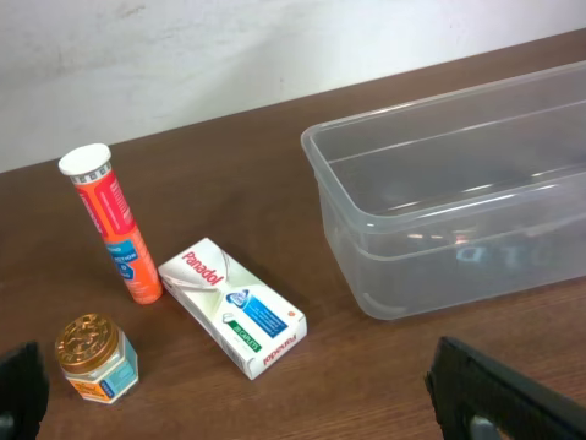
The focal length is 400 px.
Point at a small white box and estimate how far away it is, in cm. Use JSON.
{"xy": [253, 322], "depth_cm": 26.7}
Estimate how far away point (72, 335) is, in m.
0.253
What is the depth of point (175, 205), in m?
0.439
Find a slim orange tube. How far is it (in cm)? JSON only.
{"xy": [85, 164], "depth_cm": 25.5}
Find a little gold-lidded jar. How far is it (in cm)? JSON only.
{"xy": [96, 353], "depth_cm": 24.3}
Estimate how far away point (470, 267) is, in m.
0.247
